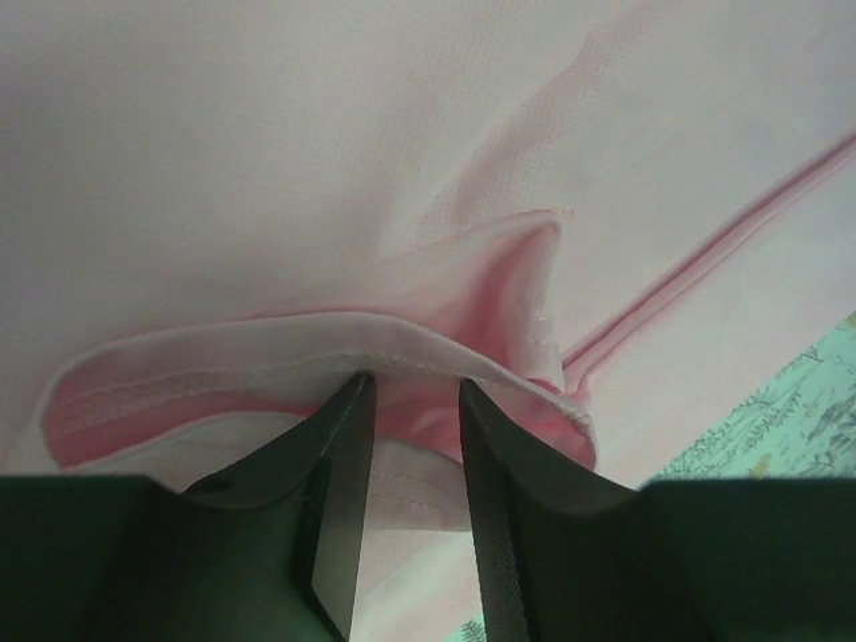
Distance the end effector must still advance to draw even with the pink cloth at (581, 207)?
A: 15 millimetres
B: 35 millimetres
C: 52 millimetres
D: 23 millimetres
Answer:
C: 52 millimetres
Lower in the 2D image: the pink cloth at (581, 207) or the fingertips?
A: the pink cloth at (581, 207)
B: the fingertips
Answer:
B: the fingertips
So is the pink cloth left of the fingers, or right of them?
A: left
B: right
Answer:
B: right
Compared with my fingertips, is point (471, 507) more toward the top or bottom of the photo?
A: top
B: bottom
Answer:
B: bottom
